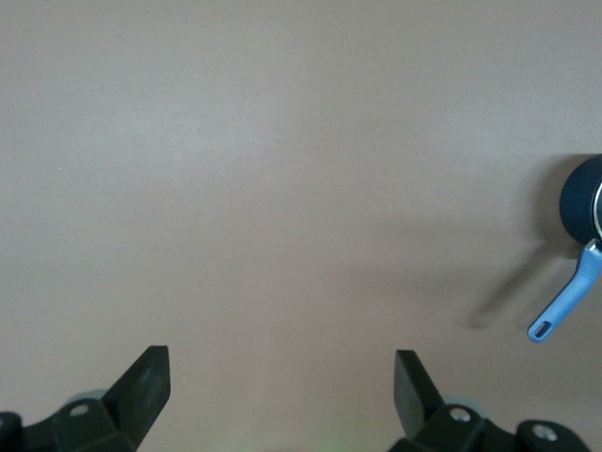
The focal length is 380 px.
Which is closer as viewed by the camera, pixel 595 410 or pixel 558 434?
pixel 558 434

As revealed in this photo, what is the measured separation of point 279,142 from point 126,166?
0.851 feet

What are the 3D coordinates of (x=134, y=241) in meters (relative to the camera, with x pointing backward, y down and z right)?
(-0.659, 0.027, -0.285)

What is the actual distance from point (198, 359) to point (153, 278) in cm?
16.6

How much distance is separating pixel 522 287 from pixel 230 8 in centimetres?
66.9

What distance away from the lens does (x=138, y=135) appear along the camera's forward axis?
0.633 meters

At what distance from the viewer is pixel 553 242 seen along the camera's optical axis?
2.102 ft

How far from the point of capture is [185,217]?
650 millimetres

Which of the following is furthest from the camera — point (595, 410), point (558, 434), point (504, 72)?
point (595, 410)

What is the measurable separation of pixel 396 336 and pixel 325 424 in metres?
0.212

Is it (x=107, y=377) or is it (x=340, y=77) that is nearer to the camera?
(x=340, y=77)

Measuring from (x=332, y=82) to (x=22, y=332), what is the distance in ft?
2.284

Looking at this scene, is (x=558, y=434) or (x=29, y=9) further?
(x=29, y=9)

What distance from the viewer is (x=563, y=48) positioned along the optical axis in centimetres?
59.8

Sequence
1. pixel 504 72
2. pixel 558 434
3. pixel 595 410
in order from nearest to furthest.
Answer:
pixel 558 434 → pixel 504 72 → pixel 595 410

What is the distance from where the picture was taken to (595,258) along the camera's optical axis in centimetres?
56.4

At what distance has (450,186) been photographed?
0.632 metres

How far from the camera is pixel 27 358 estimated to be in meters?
0.693

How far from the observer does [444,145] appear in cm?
62.3

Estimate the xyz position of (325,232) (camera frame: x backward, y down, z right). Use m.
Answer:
(-0.648, 0.012, 0.042)

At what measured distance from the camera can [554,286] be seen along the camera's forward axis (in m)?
0.651

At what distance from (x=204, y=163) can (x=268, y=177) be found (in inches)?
4.29

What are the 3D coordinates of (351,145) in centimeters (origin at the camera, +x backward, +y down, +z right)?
(-62.7, -13.1, 8.3)
